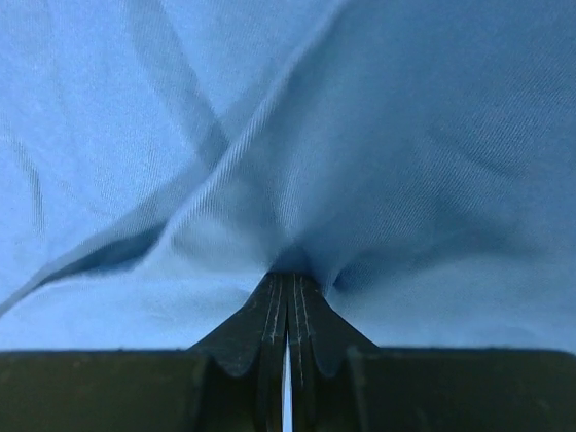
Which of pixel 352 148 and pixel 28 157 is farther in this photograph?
pixel 28 157

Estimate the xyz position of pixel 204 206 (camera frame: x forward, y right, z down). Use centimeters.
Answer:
(13.9, -2.9, -0.3)

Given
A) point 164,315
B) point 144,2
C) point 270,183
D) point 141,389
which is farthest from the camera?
point 164,315

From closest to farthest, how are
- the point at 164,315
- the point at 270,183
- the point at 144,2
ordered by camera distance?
1. the point at 144,2
2. the point at 270,183
3. the point at 164,315

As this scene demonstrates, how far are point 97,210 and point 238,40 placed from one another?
0.285 feet

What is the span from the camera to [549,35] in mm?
98

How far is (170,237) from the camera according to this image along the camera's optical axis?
0.15m

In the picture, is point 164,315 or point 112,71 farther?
point 164,315

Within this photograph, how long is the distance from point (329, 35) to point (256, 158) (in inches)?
1.68

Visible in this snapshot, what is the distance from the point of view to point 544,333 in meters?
0.15

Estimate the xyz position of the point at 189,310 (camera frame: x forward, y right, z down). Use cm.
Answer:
(16.9, -4.1, 4.0)

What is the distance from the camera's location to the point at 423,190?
0.13 metres

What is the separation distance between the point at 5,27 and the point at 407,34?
11.4 cm

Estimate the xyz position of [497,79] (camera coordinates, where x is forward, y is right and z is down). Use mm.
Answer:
(106, 55, -36)

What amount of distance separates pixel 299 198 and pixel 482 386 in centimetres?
10.5

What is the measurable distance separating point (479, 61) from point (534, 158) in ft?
0.11

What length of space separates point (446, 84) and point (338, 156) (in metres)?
0.04

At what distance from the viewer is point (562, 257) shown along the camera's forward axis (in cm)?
12.9

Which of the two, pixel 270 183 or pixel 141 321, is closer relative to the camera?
pixel 270 183

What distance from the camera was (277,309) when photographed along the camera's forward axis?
0.348 ft

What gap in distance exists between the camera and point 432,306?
0.496ft

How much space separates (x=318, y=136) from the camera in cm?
12.2

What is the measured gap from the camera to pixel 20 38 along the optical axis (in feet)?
0.40
